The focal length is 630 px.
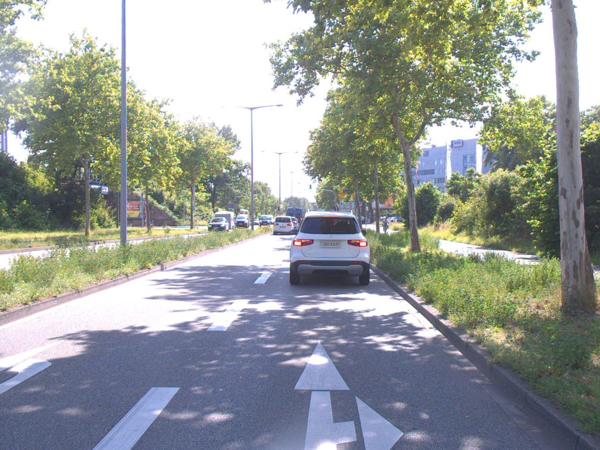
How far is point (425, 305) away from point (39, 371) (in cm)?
580

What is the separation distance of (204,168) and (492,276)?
58067 mm

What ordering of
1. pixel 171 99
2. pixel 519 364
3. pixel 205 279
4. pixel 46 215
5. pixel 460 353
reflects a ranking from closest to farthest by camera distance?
pixel 519 364 → pixel 460 353 → pixel 205 279 → pixel 171 99 → pixel 46 215

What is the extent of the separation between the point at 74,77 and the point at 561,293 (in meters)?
34.5

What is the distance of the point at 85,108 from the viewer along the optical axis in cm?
3640

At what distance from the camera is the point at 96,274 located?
13400 mm

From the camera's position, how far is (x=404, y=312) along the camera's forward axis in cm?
1005

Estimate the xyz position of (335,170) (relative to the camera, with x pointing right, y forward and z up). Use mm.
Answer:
(3988, 69354, 5692)

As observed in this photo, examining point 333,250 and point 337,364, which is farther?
point 333,250

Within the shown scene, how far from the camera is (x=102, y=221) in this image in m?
72.4

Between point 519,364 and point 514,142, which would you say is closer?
point 519,364

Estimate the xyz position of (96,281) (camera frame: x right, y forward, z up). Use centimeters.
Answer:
(-414, 1297, -109)

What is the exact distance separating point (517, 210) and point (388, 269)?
17.7m

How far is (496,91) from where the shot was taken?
2373 cm

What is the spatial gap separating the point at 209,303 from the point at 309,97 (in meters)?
15.0

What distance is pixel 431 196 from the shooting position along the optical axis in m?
69.5

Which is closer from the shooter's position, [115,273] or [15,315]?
[15,315]

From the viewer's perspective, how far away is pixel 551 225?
2476cm

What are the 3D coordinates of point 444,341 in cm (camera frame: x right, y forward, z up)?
(181, 781, -138)

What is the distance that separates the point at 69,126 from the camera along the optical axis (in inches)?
1395

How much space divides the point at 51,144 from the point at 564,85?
3576cm

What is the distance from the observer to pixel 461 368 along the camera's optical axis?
6507 mm

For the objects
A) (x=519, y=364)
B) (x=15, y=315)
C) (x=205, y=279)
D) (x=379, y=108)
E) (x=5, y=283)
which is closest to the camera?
(x=519, y=364)
